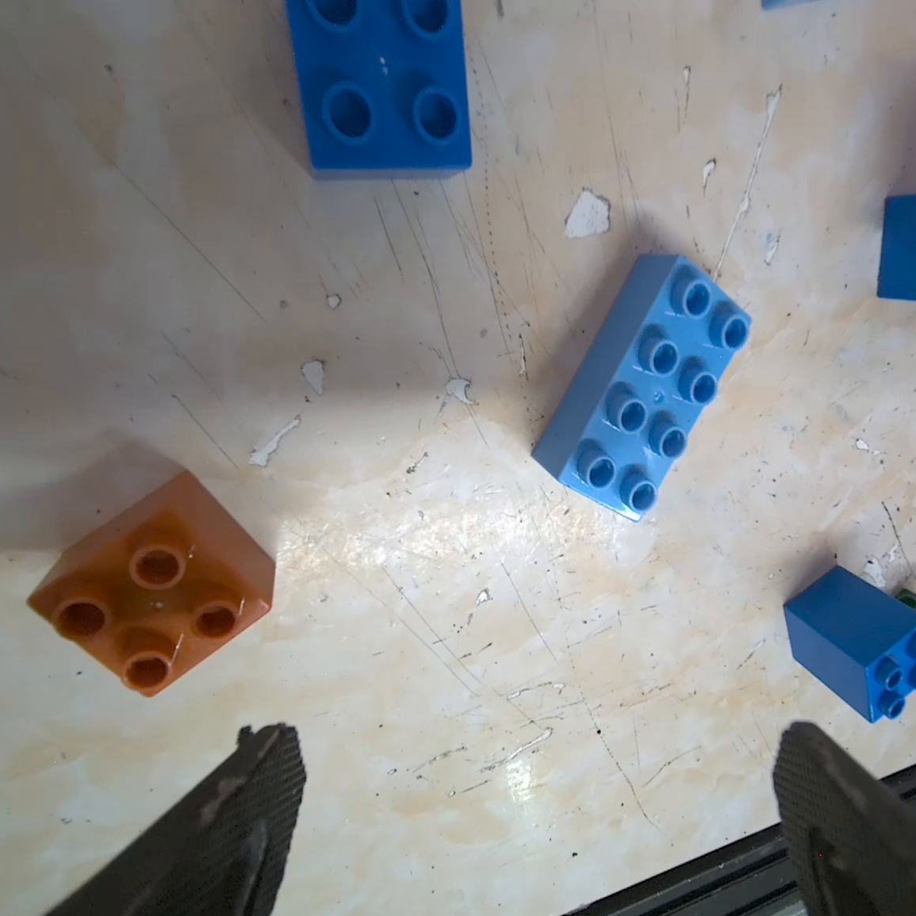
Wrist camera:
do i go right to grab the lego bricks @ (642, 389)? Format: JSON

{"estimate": true}

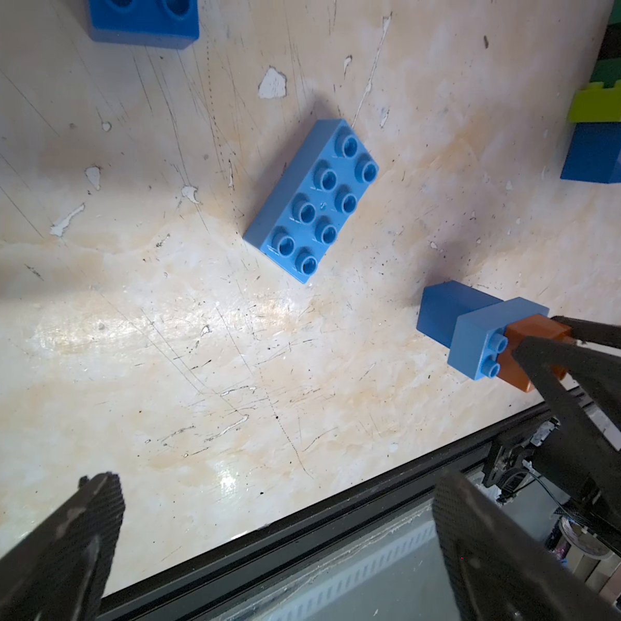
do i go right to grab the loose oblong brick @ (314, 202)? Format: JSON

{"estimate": true}

